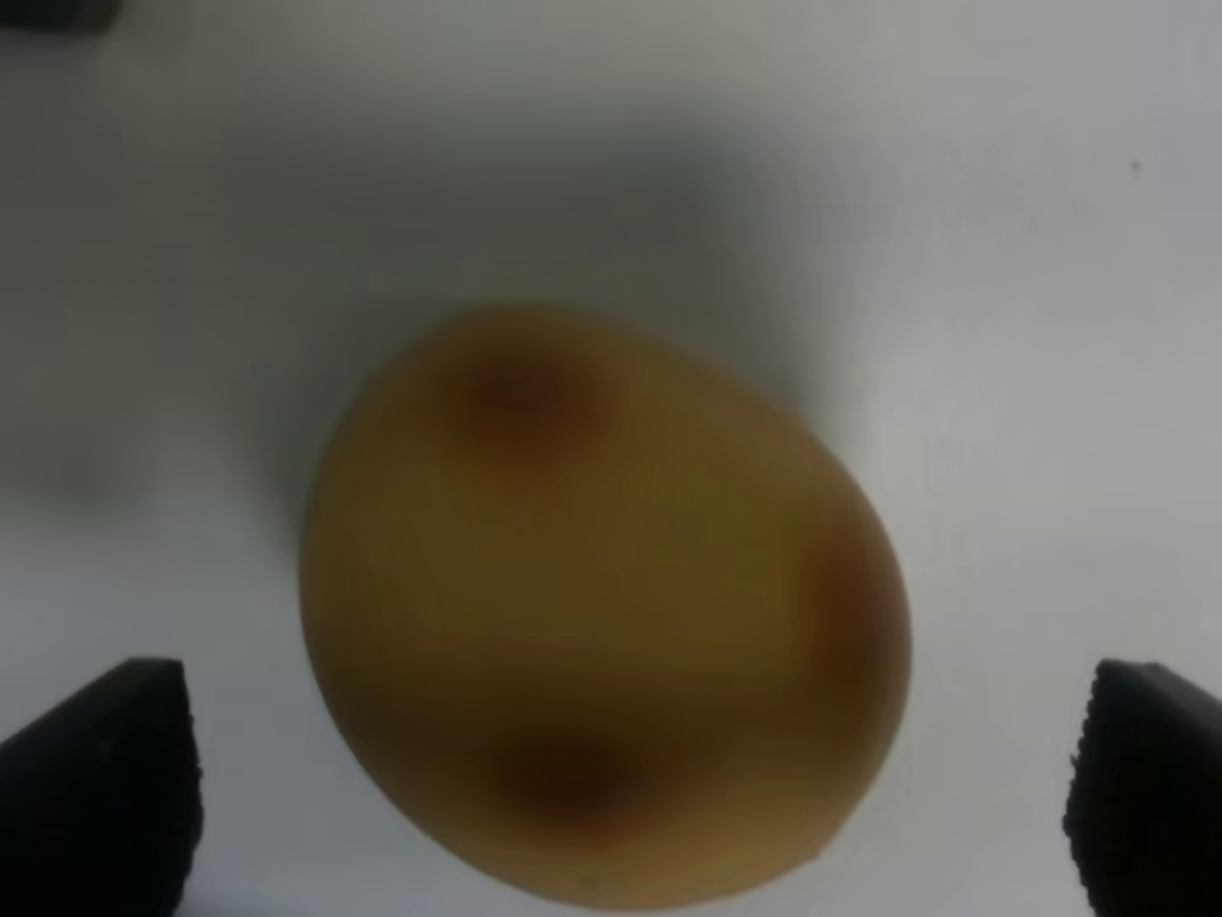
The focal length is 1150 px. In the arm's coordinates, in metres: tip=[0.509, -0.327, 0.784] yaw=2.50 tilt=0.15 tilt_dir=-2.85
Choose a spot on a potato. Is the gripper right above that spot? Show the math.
Potato: pixel (604, 612)
Going straight down, the gripper lands at: (651, 760)
Error right in the picture ≈ -0.004 m
Error up in the picture ≈ 0.016 m
Picture right, in the arm's axes = (cos(yaw), sin(yaw)) = (cos(2.50), sin(2.50)) = (-0.801, 0.598)
Picture up, in the arm's axes = (-sin(yaw), cos(yaw)) = (-0.598, -0.801)
Move = error right · picture right + error up · picture up = -0.004 · (-0.801, 0.598) + 0.016 · (-0.598, -0.801) = (-0.006, -0.015) m
Goal = tip + move = (0.509, -0.327) + (-0.006, -0.015) = (0.503, -0.342) m
Length of the move = √((-0.006)² + (-0.015)²) = 0.016 m
Lined up (within 0.02 m)? 0.016 < 0.02, so yes
